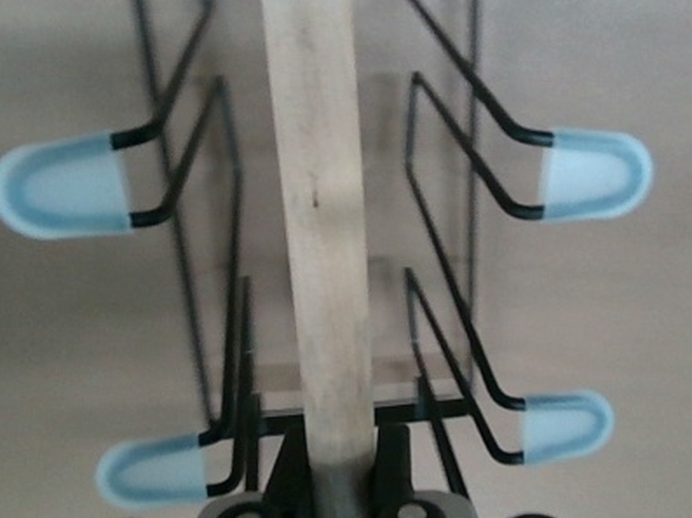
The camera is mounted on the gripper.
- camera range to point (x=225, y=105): 293 millimetres.
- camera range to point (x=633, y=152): 133 millimetres.
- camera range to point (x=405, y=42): 283 millimetres.
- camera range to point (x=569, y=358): 354 millimetres.
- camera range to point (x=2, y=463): 370 millimetres.
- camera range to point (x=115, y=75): 288 millimetres.
